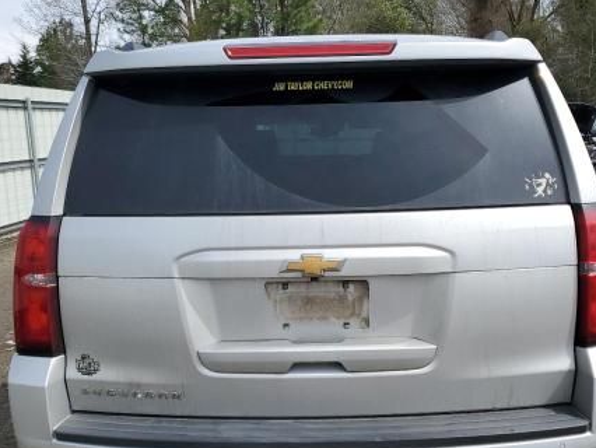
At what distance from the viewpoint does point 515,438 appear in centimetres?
224

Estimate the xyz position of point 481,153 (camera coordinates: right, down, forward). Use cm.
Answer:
(62, -24, 242)

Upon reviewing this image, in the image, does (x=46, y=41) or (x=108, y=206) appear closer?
(x=108, y=206)

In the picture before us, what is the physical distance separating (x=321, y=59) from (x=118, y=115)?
0.74 m

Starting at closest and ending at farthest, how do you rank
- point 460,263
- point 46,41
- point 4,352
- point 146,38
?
point 460,263 < point 4,352 < point 146,38 < point 46,41

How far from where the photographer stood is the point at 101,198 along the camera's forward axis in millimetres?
2456

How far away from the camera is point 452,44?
8.06ft

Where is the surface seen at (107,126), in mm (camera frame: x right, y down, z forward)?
(-675, -342, 2547)

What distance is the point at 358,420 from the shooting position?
2341mm

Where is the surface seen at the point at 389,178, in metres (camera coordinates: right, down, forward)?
(0.31, -0.15, 2.39)

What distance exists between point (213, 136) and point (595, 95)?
3628 centimetres

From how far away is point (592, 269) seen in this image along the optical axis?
2330mm

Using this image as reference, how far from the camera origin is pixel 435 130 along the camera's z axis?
2.44 m

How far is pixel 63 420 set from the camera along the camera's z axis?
240cm

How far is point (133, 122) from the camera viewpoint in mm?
2530

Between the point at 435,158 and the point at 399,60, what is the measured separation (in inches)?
13.8

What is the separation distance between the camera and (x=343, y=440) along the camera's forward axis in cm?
225

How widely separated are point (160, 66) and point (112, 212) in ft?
1.70

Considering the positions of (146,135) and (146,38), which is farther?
(146,38)

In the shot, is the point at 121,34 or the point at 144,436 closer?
the point at 144,436

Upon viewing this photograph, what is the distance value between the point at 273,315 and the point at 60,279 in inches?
28.6

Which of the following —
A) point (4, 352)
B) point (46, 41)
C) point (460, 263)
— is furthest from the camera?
point (46, 41)

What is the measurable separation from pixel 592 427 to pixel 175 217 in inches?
60.5
